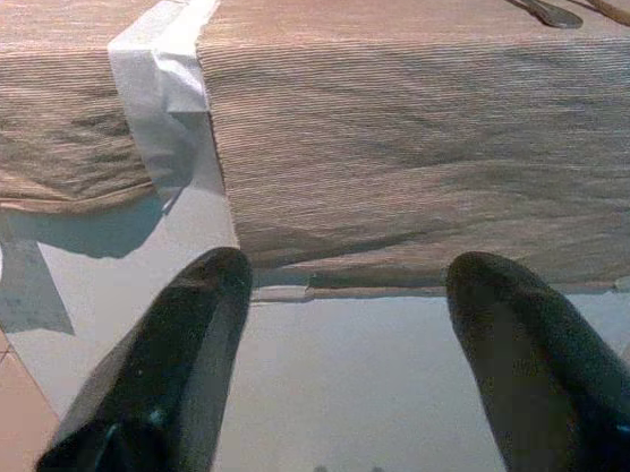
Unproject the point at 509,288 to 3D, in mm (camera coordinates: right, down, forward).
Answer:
(35, 9, 81)

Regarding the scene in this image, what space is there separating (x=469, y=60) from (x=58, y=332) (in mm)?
357

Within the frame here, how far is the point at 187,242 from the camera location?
0.312 metres

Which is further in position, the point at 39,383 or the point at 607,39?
the point at 39,383

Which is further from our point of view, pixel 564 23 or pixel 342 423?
pixel 342 423

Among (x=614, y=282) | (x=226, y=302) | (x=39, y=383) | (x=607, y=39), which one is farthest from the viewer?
(x=39, y=383)

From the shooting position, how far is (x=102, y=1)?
1.066ft

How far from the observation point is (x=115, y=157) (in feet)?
0.829

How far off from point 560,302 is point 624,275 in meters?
0.321

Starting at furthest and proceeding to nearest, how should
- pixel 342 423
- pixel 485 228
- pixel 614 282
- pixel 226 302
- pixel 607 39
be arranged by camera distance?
1. pixel 342 423
2. pixel 614 282
3. pixel 485 228
4. pixel 607 39
5. pixel 226 302

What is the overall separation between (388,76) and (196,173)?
12.6cm

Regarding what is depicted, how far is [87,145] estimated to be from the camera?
0.246 m

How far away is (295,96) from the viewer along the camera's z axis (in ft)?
0.767

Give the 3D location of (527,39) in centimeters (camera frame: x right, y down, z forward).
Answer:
(10.7, -9.9, 22.8)

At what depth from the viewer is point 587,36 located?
0.231 metres

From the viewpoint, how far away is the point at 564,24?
0.815 ft

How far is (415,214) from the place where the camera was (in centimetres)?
28.2

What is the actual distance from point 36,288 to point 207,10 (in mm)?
232

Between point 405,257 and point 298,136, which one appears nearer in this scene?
point 298,136

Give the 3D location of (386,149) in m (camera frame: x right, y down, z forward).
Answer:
(0.040, -0.048, 0.253)

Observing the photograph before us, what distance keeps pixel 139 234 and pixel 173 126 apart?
3.68 inches

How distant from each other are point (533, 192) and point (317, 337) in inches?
7.73

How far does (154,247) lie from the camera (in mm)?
315
